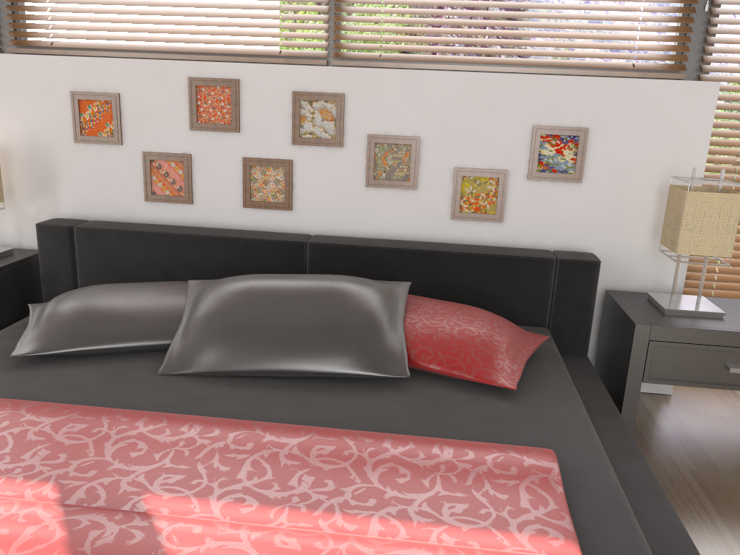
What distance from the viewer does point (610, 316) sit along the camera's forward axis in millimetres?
2372

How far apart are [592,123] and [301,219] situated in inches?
45.7

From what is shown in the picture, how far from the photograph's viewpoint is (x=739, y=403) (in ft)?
8.25

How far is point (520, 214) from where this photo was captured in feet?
8.08

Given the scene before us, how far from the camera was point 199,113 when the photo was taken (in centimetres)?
250

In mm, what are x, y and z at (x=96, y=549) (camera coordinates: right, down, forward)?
(-445, 442, 1042)

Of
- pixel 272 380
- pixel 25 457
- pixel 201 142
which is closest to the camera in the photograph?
pixel 25 457

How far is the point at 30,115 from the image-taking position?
2.58 meters

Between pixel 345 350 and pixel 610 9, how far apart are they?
1737 millimetres

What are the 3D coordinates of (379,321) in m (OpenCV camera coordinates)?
(0.03, 0.13, 1.88)

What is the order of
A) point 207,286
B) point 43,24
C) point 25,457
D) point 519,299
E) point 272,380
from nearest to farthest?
1. point 25,457
2. point 272,380
3. point 207,286
4. point 519,299
5. point 43,24

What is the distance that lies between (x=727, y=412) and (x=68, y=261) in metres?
2.61

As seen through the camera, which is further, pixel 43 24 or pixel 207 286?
pixel 43 24

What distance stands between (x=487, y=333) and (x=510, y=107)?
36.6 inches

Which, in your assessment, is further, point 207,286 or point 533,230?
point 533,230

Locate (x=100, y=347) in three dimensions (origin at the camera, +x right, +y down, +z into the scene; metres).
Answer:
(-0.79, 0.21, 1.89)

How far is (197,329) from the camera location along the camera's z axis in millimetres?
1871

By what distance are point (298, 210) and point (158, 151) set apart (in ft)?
1.99

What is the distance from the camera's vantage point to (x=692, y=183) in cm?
208

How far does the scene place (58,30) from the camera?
2.81m

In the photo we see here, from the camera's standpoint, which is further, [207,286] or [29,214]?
[29,214]

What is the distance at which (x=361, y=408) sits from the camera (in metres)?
1.67

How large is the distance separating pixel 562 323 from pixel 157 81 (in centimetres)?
180
